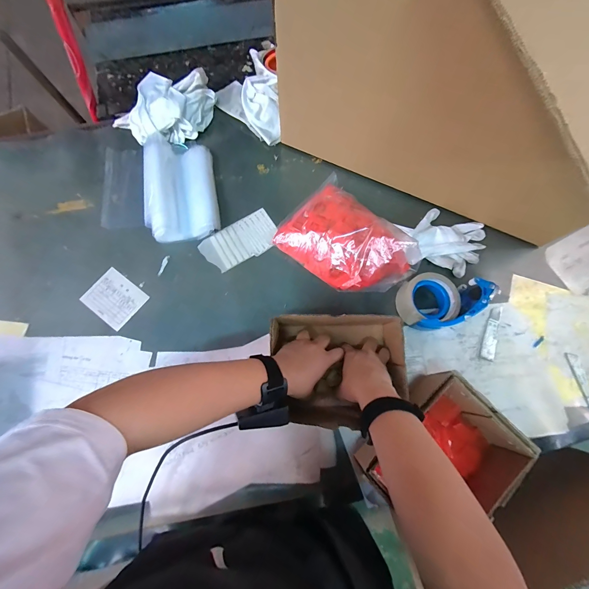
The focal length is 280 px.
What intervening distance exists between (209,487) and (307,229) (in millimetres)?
464

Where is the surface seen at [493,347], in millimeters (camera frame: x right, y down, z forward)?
(363, 97, 513)

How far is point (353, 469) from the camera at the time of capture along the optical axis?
1.517 feet

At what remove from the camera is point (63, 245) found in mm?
555

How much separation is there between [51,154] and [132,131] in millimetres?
210

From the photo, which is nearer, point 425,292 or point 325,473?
point 325,473

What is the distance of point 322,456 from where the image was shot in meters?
0.467

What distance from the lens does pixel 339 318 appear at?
44.0 centimetres

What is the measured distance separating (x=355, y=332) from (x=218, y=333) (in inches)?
10.07

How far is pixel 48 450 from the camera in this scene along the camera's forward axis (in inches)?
7.47

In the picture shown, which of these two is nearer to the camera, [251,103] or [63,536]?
[63,536]

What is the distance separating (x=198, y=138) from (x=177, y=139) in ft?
0.151

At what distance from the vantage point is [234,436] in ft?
1.585

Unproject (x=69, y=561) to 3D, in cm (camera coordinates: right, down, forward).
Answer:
(-14.9, 17.7, 18.6)

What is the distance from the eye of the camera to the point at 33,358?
0.510 meters

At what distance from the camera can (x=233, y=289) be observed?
0.549 m

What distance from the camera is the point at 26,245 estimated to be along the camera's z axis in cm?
56.1

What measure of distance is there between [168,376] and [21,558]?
147 mm

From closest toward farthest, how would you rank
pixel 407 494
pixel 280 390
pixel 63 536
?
1. pixel 63 536
2. pixel 407 494
3. pixel 280 390

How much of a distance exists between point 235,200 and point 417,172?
1.228ft

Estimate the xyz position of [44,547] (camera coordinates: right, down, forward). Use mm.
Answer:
(-147, 149, 166)

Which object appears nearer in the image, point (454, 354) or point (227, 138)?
point (454, 354)

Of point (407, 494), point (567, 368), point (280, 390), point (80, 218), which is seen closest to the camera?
point (407, 494)
